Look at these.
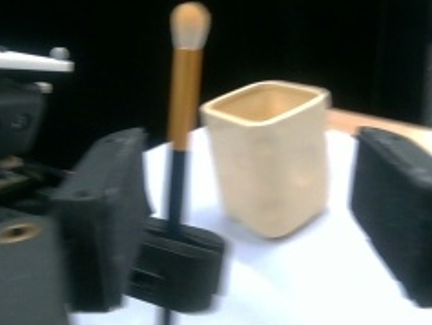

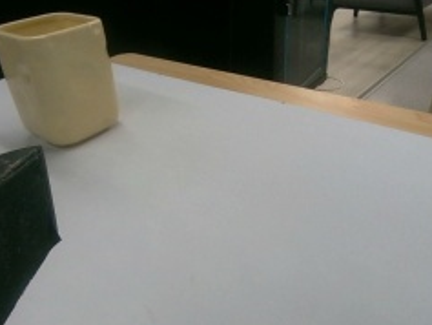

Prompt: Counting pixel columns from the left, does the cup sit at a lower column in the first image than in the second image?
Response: no

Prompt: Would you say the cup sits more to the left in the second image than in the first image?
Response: yes

